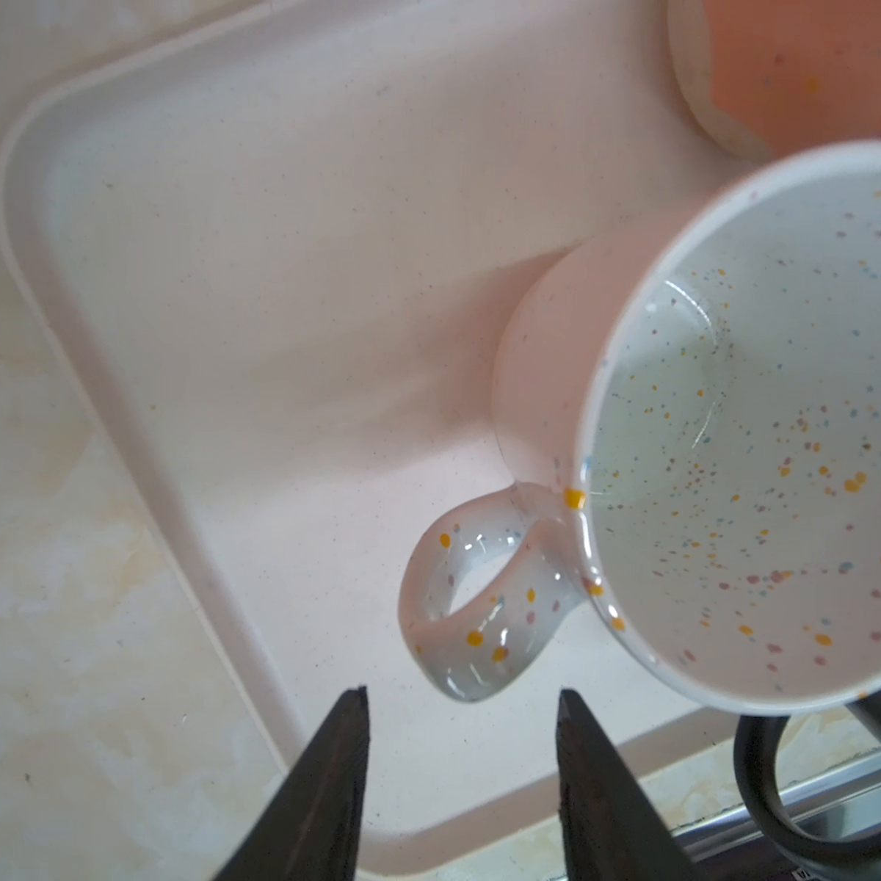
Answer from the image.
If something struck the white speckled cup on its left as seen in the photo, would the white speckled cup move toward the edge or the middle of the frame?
The edge.
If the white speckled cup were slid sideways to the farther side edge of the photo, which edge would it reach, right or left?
Left.
